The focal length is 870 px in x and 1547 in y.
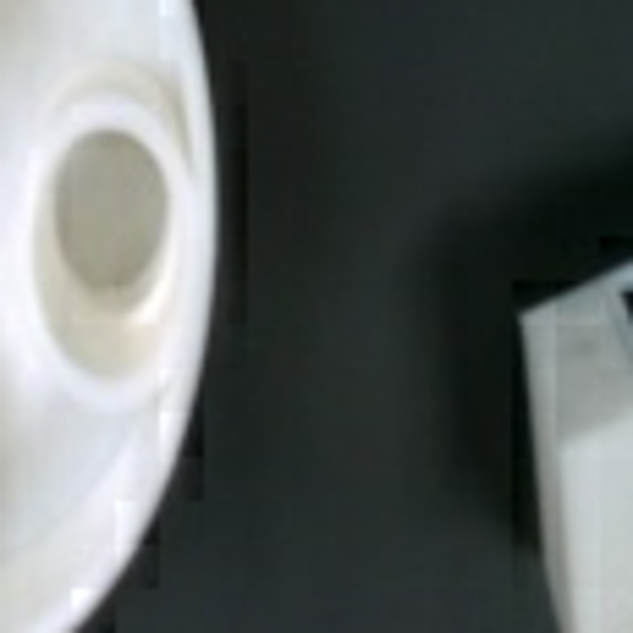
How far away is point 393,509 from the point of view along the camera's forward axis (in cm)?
20.1

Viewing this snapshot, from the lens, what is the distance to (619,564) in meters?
0.173

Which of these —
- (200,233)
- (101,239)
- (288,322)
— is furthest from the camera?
(288,322)

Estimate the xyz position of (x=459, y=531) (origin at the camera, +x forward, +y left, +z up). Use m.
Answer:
(0.205, -0.032, -0.027)

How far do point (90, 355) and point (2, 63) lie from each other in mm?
35

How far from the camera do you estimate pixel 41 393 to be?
0.166 metres

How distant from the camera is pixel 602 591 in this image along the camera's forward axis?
0.173 meters

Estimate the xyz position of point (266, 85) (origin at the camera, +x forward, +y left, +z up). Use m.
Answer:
(0.177, 0.010, 0.027)

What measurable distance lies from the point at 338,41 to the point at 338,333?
36 mm

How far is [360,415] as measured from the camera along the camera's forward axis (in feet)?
0.639

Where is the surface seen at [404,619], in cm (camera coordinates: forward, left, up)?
(20.6, -2.0, -3.9)

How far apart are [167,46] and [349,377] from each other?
0.060 metres

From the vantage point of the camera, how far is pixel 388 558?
203mm

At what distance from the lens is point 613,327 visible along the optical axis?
187 millimetres

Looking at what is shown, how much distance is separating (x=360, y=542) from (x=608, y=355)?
0.186 feet

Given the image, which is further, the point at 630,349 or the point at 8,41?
the point at 630,349

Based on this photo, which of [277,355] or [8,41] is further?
[277,355]

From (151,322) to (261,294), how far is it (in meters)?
0.033

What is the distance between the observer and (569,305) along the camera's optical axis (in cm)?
19.6

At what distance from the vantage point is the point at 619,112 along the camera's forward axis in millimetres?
195

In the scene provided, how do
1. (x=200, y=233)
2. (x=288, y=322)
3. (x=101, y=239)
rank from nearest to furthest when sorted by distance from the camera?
1. (x=200, y=233)
2. (x=101, y=239)
3. (x=288, y=322)

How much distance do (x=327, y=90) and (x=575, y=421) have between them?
5.9cm
